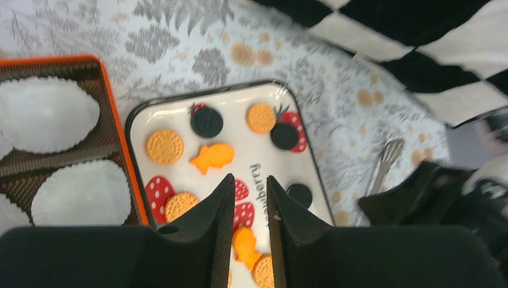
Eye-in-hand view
Q: To come in line with the gripper, should the black cookie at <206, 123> be moved right or left in this photo?
A: Right
Q: Which direction should the gripper move sideways to give the white strawberry-print tray at <262, 161> a wide berth?
A: Left
Q: Moving forward 84 millimetres, would the gripper's fingertips go farther than the white strawberry-print tray at <262, 161>? True or false?
A: False
